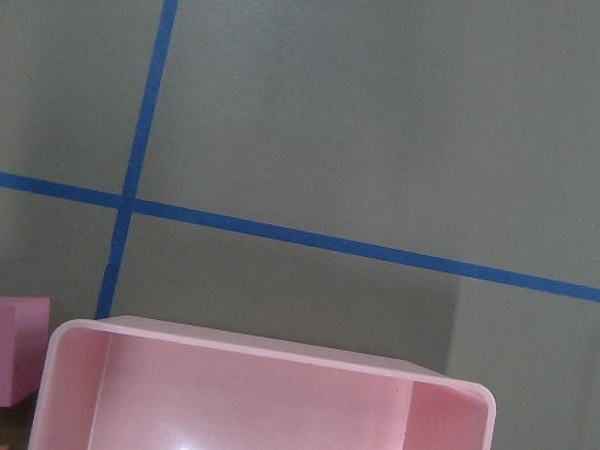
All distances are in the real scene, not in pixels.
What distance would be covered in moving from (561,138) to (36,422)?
41.5cm

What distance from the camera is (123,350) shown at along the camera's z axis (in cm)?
38.0

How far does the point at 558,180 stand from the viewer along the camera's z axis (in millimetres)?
431

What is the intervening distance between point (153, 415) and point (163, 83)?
0.240m

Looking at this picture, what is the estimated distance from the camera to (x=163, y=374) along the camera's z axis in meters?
0.383

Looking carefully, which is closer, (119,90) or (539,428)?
(119,90)

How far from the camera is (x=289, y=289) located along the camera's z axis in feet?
1.312

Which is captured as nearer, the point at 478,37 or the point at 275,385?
the point at 275,385

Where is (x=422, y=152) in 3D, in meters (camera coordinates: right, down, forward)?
(0.094, -0.055, 0.417)

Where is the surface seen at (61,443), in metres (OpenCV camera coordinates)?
(-0.142, 0.130, 0.314)

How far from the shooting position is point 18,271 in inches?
14.73

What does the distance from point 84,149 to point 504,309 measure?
33.7cm

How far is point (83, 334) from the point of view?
311 mm

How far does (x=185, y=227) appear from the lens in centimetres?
39.1

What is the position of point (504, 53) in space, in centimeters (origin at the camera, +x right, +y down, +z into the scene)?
(15.9, -13.4, 42.9)

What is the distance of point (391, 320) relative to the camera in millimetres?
409

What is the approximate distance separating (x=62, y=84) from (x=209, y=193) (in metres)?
0.131

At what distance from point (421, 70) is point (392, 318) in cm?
19.1

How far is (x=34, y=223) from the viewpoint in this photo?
37.7 centimetres

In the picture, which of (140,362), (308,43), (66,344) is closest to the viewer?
(66,344)

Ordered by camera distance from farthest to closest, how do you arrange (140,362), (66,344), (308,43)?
(308,43), (140,362), (66,344)

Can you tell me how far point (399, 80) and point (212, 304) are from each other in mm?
221

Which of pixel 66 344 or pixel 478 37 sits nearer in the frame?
pixel 66 344
